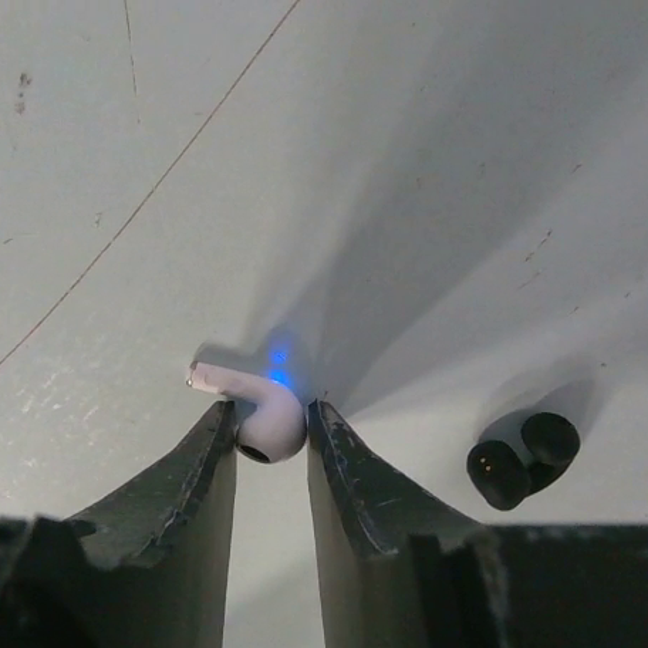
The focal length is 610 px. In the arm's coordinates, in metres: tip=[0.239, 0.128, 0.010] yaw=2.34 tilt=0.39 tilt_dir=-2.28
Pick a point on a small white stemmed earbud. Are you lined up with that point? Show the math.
Small white stemmed earbud: at (270, 439)
Spot straight below the gripper: (271, 414)
Offset right in the picture ~ 0.001 m
Offset up in the picture ~ -0.001 m
Picture right, in the arm's axes = (cos(yaw), sin(yaw)) = (cos(2.34), sin(2.34)) = (-0.696, 0.718)
Picture up, in the arm's axes = (-sin(yaw), cos(yaw)) = (-0.718, -0.696)
Move = offset right * picture right + offset up * picture up = 0.001 * (-0.696, 0.718) + (-0.001) * (-0.718, -0.696) = (0.000, 0.001) m
New position = tip + move = (0.239, 0.128) + (0.000, 0.001) = (0.239, 0.129) m
Distance to move = sqrt(0.000**2 + 0.001**2) = 0.001 m
Lined up (within 0.02 m)? 0.001 < 0.02, so yes
